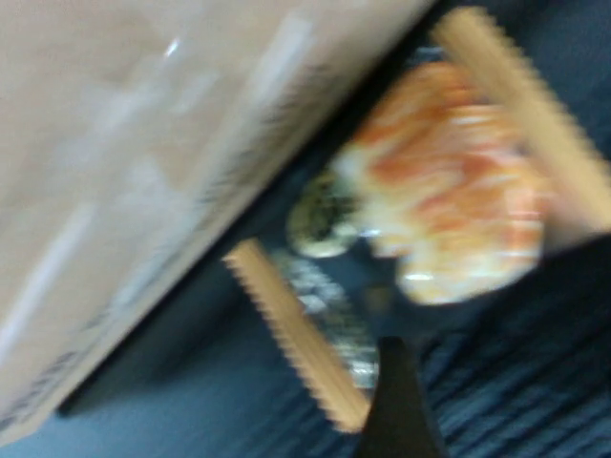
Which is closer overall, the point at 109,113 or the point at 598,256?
the point at 109,113

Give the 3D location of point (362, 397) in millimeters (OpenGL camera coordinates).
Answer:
(13, -34, -122)

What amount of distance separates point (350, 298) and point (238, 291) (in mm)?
54

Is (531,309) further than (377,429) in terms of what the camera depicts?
Yes

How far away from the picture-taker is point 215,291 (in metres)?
0.171

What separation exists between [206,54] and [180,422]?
121mm

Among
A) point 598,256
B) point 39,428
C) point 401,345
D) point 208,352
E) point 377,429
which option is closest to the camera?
point 377,429

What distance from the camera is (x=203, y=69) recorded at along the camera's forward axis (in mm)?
100

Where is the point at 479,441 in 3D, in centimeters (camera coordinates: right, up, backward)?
(4.3, -5.0, -14.1)

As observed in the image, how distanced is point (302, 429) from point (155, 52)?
0.110m

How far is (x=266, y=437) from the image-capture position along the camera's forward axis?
0.541 feet

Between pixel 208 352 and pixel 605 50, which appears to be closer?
pixel 605 50

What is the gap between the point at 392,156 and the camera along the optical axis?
11.4 cm

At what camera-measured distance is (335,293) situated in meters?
0.125

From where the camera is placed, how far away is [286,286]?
133mm

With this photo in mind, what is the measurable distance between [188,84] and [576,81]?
87 mm

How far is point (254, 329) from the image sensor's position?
0.166m

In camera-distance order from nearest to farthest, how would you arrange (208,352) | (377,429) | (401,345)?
(377,429), (401,345), (208,352)

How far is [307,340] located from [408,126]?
5.1 cm

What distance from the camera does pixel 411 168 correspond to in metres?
0.112

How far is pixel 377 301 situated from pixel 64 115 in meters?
0.068

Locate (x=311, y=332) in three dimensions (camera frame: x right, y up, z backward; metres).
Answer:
(0.002, -0.021, -0.128)

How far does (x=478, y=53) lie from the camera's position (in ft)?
0.377
